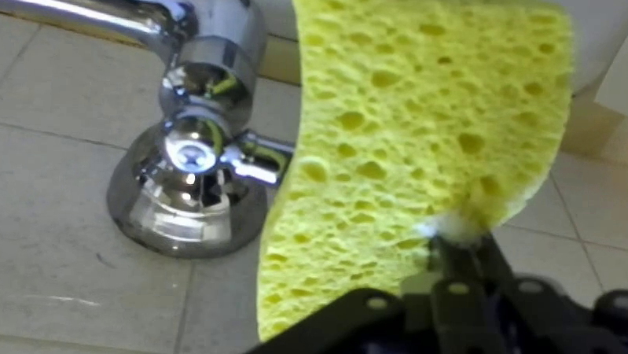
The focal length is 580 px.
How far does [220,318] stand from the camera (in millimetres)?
234

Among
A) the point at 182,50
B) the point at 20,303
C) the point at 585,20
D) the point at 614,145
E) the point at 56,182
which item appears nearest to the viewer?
the point at 182,50

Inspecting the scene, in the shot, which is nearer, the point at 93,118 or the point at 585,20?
the point at 93,118

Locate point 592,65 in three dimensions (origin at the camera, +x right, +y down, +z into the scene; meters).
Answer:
(0.186, -0.074, 0.378)

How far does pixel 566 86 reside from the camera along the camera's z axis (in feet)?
0.441

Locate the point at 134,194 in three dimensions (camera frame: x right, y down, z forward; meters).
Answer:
(-0.076, 0.008, 0.252)

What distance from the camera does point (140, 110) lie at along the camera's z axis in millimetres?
315

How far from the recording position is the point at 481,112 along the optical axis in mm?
135

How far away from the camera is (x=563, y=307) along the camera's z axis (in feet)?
0.382

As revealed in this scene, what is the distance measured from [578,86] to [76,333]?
346mm

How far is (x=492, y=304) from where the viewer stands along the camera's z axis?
0.123 m

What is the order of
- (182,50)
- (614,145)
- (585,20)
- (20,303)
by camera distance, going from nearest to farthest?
(182,50), (20,303), (585,20), (614,145)

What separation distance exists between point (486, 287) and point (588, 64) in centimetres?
30.4

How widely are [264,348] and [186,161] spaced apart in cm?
7.6

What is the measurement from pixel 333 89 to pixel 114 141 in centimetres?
19.0

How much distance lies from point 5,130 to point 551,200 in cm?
30.4

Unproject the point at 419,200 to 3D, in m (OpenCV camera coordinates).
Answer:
(0.027, 0.006, 0.143)

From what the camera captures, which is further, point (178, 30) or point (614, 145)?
point (614, 145)

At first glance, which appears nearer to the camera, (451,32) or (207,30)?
(451,32)

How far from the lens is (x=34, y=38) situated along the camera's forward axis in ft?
1.098

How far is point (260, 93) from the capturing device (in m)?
0.361

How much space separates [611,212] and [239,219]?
0.251 m

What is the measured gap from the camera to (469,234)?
0.150 m
